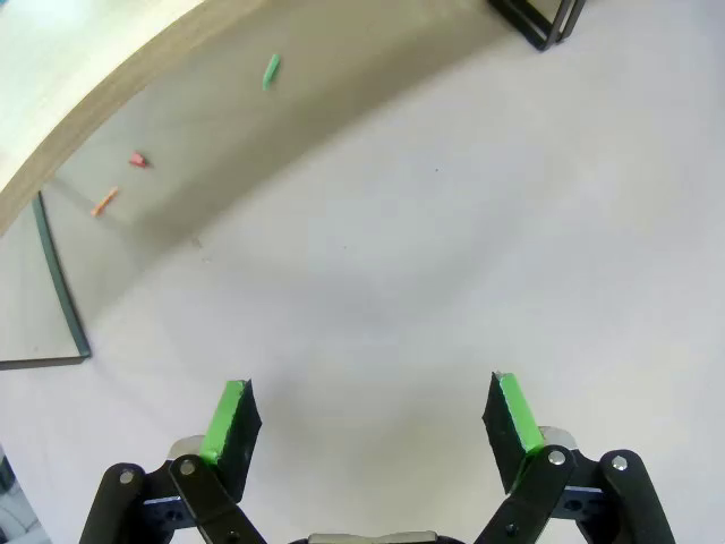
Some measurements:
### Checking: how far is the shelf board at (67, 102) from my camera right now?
Maybe 9.2 centimeters.

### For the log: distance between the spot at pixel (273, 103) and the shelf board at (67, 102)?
I'd say 17.4 centimeters.

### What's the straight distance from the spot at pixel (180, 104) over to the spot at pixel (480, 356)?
Approximately 26.6 centimeters.

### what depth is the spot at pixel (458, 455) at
Close to 22.2 centimeters.

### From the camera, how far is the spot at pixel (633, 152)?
I'd estimate 22.2 centimeters.

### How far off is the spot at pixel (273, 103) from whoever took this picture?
The depth is 25.2 centimeters.

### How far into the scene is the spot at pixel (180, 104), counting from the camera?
About 26.1 centimeters.

